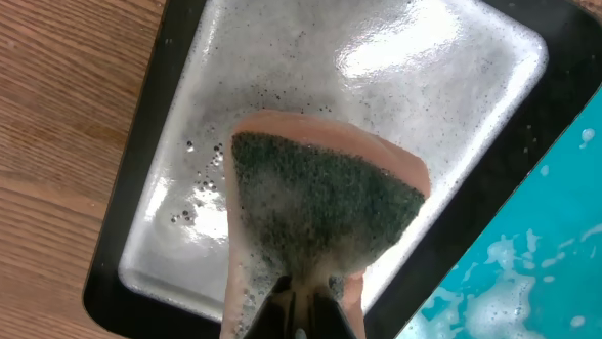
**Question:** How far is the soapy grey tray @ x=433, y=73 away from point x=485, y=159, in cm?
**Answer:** 6.0 cm

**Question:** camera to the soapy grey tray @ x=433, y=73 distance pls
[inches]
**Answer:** 7.1 in

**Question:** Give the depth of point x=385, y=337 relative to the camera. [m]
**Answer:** 0.215 m

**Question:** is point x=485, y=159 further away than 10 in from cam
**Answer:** No

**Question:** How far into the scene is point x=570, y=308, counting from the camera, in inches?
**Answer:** 9.4 in

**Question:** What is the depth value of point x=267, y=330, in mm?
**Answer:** 63 mm

